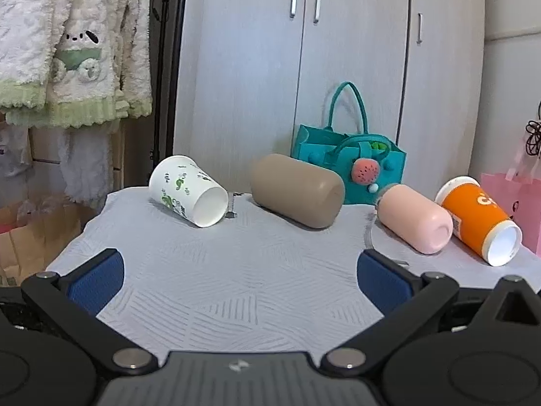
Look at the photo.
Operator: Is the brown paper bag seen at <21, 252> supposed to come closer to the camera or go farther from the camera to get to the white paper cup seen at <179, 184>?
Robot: Closer
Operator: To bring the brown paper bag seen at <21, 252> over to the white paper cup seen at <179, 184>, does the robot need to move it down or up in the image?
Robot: Up
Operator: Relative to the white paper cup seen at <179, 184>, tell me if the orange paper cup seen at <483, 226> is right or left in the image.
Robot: Right
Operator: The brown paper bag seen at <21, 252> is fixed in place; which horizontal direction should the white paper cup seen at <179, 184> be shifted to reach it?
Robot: Left
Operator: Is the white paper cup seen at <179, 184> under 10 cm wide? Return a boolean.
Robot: True
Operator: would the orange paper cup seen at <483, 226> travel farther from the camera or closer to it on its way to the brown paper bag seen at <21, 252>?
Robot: Farther
